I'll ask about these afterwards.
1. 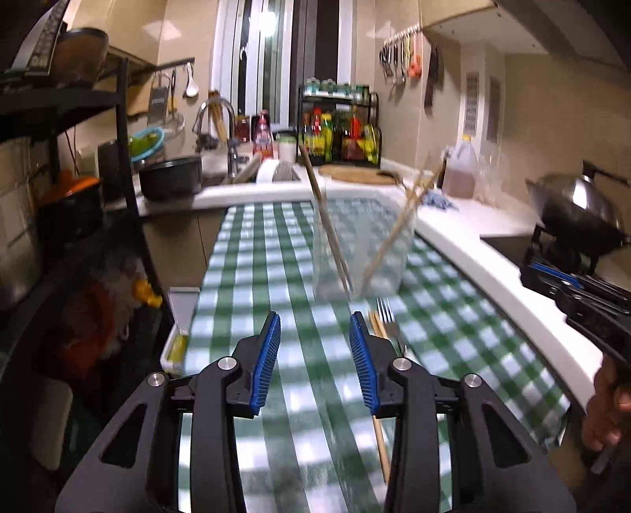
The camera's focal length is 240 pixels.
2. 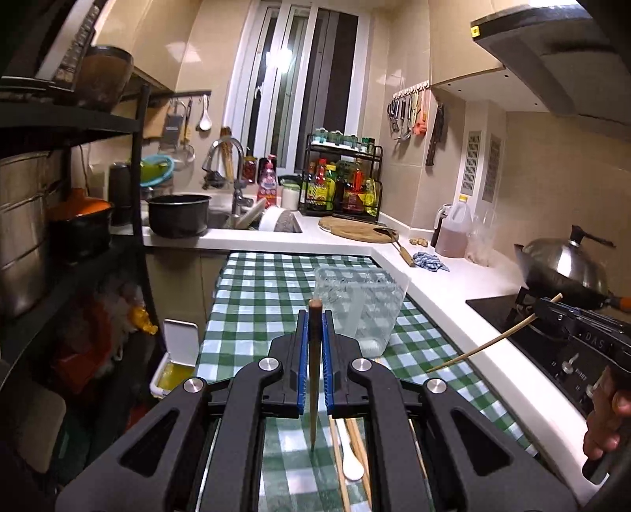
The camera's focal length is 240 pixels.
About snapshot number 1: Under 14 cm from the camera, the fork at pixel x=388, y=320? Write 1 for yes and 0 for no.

0

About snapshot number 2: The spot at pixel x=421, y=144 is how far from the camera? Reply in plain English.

About 87.9 cm from the camera.

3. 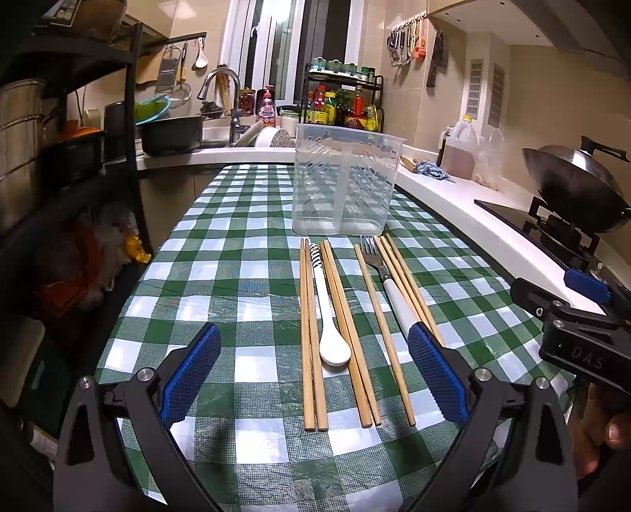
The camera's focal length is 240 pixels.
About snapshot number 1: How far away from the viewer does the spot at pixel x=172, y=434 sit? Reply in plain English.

Roughly 5.2 cm from the viewpoint.

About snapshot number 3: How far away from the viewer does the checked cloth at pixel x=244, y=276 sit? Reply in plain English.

25.0 cm.

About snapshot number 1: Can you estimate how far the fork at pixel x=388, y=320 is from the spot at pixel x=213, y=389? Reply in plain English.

Looks like 30.6 cm.

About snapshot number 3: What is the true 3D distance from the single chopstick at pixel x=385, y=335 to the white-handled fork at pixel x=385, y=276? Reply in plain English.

8.4 cm or so.

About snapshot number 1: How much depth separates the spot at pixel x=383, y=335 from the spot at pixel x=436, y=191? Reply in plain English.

54.6 cm more distance.

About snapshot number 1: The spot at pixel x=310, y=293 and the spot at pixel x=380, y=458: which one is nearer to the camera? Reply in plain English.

The spot at pixel x=380, y=458 is nearer.

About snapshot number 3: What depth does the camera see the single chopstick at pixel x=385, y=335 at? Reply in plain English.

19.5 cm.

